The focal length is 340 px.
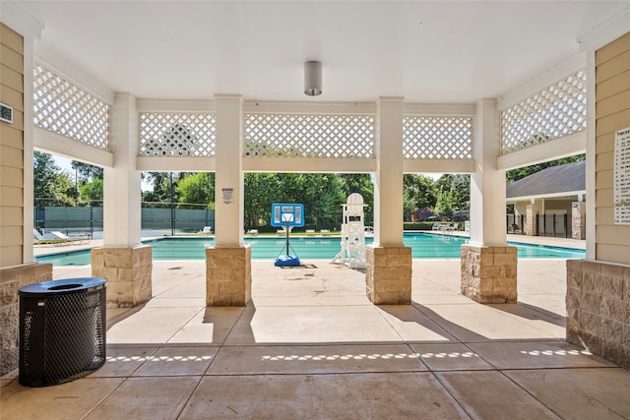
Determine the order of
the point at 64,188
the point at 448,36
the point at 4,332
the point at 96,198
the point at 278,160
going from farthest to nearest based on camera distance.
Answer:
the point at 96,198, the point at 64,188, the point at 278,160, the point at 448,36, the point at 4,332

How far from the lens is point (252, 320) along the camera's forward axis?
4.49 meters

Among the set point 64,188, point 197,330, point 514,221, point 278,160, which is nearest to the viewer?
point 197,330

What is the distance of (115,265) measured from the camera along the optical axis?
16.7ft

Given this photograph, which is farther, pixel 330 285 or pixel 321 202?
pixel 321 202

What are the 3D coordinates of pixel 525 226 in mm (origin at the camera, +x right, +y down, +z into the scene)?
(12708, 1012, 20688)

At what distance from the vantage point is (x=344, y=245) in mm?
9805

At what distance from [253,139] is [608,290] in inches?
190

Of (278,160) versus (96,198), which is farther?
(96,198)

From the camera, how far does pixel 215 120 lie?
17.5 ft

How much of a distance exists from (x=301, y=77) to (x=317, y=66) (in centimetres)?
47

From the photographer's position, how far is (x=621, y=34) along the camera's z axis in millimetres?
3160

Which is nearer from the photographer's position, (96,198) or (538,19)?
(538,19)

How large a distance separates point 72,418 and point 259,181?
22568 mm

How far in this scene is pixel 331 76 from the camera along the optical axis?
440cm

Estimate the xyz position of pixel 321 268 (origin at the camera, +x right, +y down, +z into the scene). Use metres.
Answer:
(0.17, 1.50, 8.84)

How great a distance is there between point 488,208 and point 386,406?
13.3ft

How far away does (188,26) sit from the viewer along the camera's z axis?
326 centimetres

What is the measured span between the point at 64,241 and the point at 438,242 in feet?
58.2

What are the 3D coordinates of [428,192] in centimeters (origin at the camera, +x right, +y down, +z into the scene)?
(1138, -177, 3425)

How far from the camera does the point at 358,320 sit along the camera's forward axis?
448cm

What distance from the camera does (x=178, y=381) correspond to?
283 cm

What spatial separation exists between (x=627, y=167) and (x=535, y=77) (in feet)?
6.67
